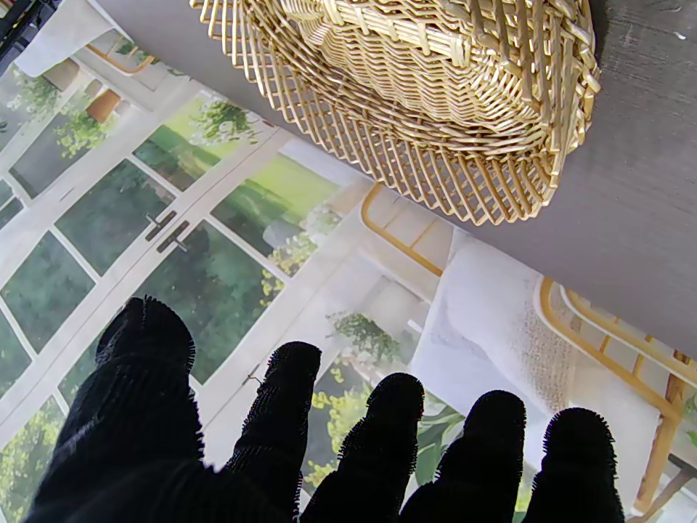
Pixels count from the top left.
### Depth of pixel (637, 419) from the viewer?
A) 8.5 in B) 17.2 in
B

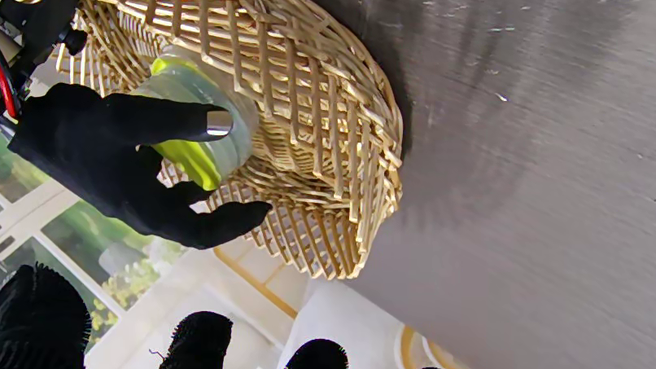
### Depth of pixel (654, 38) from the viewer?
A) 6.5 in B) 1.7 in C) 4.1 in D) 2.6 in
A

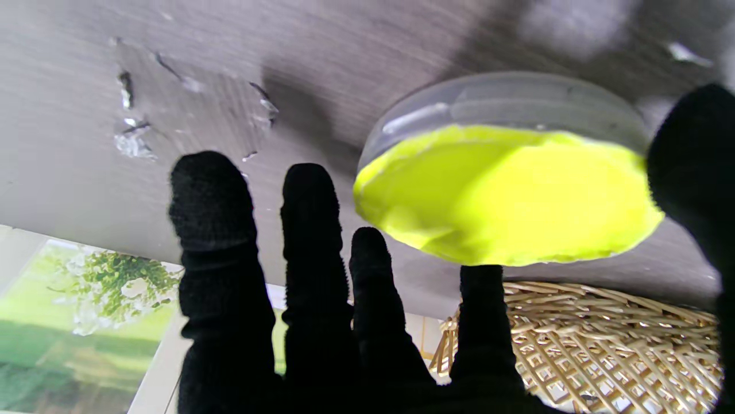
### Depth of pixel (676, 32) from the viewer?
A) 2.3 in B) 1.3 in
A

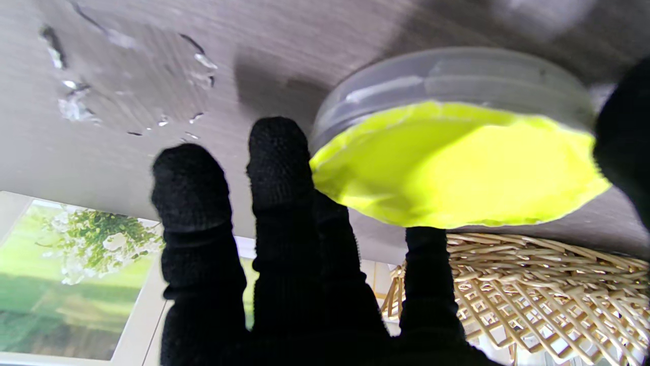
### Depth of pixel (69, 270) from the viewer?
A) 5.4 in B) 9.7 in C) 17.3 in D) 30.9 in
C

